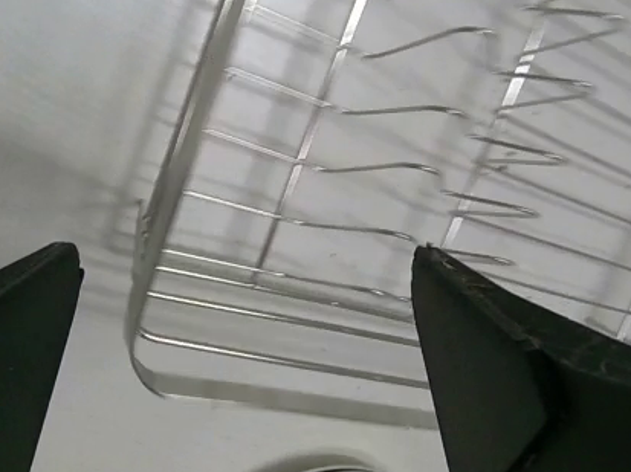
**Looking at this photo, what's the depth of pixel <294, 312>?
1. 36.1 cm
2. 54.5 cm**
1.

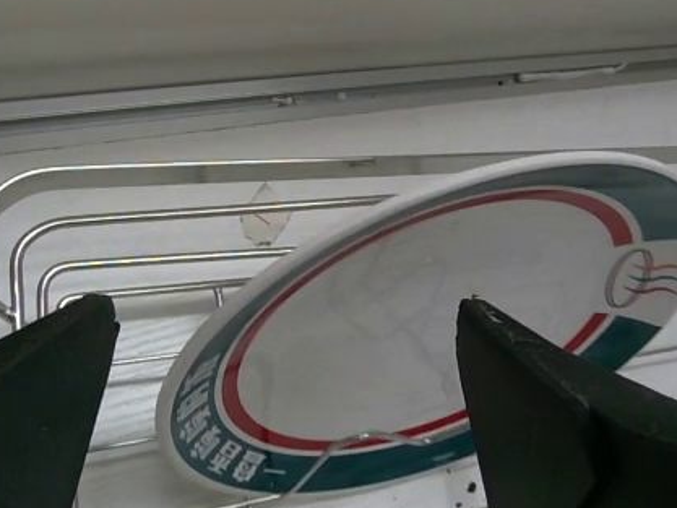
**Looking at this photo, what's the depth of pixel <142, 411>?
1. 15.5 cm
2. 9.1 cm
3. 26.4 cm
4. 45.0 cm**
3.

